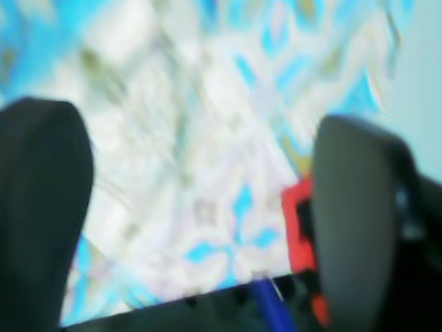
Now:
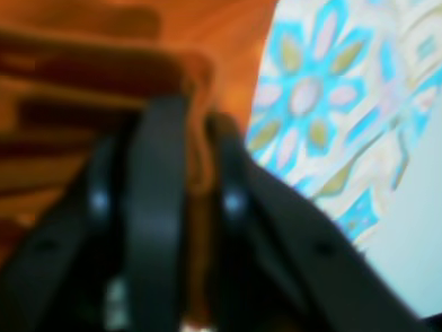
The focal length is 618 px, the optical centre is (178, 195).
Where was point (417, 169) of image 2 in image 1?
[411, 56]
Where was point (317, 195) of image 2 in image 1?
[314, 78]
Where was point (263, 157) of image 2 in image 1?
[255, 31]
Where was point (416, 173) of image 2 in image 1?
[412, 59]
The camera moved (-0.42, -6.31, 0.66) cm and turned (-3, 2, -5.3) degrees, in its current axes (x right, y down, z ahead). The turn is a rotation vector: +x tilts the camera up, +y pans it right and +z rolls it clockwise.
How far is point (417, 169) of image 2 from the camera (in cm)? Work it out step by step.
In image 1: (411, 56)
Lens distortion: small
Without the rotation = (411, 56) rotated by (3, -2, 5.3) degrees = (403, 45)
Disparity in y = 45 − 169 = -124 px
Pixels from centre = 45 − 195 = -150 px
Depth = (focal length × move down − pixels from centre × move ahead) / disparity = (618 × (-6.31) − (-150) × 0.66) / (-124) = (-3899.58 − (-99)) / (-124) = -3800.58 / (-124) = 30.6 cm
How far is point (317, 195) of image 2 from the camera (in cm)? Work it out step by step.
In image 1: (314, 78)
Lens distortion: small
Without the rotation = (314, 78) rotated by (3, -2, 5.3) degrees = (305, 57)
Disparity in y = 57 − 195 = -138 px
Pixels from centre = 57 − 195 = -138 px
Depth = (focal length × move down − pixels from centre × move ahead) / disparity = (618 × (-6.31) − (-138) × 0.66) / (-138) = (-3899.58 − (-91.08)) / (-138) = -3808.5 / (-138) = 27.6 cm
